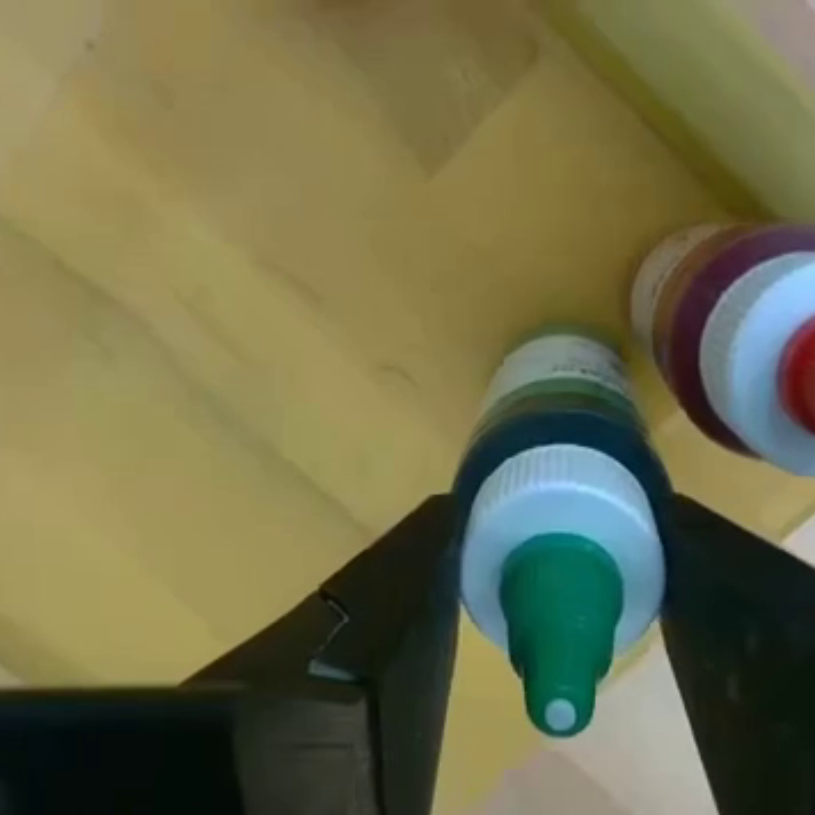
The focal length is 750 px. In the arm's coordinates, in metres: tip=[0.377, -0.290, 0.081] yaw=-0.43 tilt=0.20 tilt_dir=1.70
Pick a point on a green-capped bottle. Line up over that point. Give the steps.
Green-capped bottle: pixel (562, 562)
Going straight down, the gripper lands at: (569, 535)
Offset right in the image ≈ -0.001 m
Offset up in the image ≈ 0.004 m
Image right, in the arm's axes = (cos(yaw), sin(yaw)) = (cos(-0.43), sin(-0.43)) = (0.909, -0.417)
Image up, in the arm's axes = (-sin(yaw), cos(yaw)) = (0.417, 0.909)
Move = offset right × image right + offset up × image up = -0.001 × (0.909, -0.417) + 0.004 × (0.417, 0.909) = (0.001, 0.004) m
Goal = tip + move = (0.377, -0.290) + (0.001, 0.004) = (0.378, -0.286) m
Length of the move = √(0.001² + 0.004²) = 0.004 m
Lined up already (within 0.02 m)? 0.004 < 0.02, so yes
